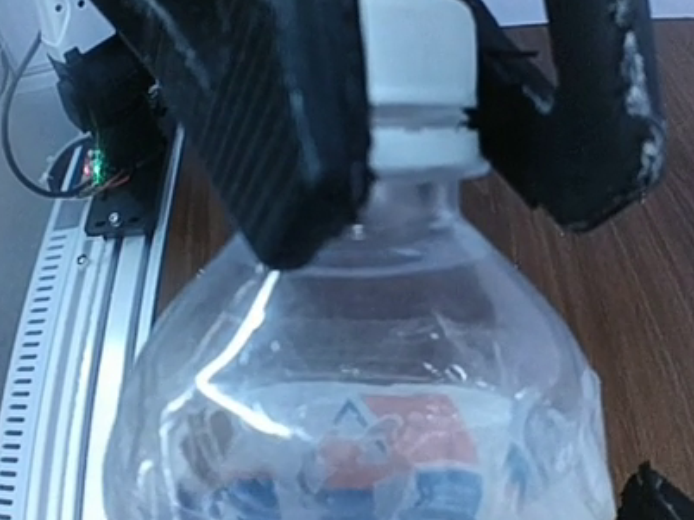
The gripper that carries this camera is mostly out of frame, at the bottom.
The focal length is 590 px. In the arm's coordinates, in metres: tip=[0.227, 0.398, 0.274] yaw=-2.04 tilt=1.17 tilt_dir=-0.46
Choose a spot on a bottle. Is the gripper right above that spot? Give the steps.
Bottle: pixel (358, 432)
Where the gripper would land: (408, 514)
Offset right in the image ≈ -0.003 m
Offset up in the image ≈ -0.005 m, after correcting for the viewing angle (in raw pixels, the point is above the landing spot)
Image right, in the arm's axes = (cos(yaw), sin(yaw)) = (cos(-2.04), sin(-2.04)) = (-0.452, -0.892)
Image up, in the arm's axes = (-sin(yaw), cos(yaw)) = (0.892, -0.452)
Move = offset right · image right + offset up · image up = -0.003 · (-0.452, -0.892) + (-0.005) · (0.892, -0.452) = (-0.003, 0.005) m
Goal = tip + move = (0.227, 0.398) + (-0.003, 0.005) = (0.224, 0.403) m
Distance to move = √((-0.003)² + 0.005²) = 0.006 m
Lined up (within 0.02 m)? 0.006 < 0.02, so yes
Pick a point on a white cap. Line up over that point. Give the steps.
White cap: pixel (418, 30)
Where the gripper would land: (408, 514)
Offset right in the image ≈ 0.004 m
Offset up in the image ≈ 0.028 m
Image right, in the arm's axes = (cos(yaw), sin(yaw)) = (cos(-2.04), sin(-2.04)) = (-0.452, -0.892)
Image up, in the arm's axes = (-sin(yaw), cos(yaw)) = (0.892, -0.452)
Move = offset right · image right + offset up · image up = 0.004 · (-0.452, -0.892) + 0.028 · (0.892, -0.452) = (0.023, -0.016) m
Goal = tip + move = (0.227, 0.398) + (0.023, -0.016) = (0.250, 0.382) m
Distance to move = √(0.023² + (-0.016)²) = 0.028 m
Lined up to begin with (within 0.02 m)? 0.028 ≥ 0.02, so no
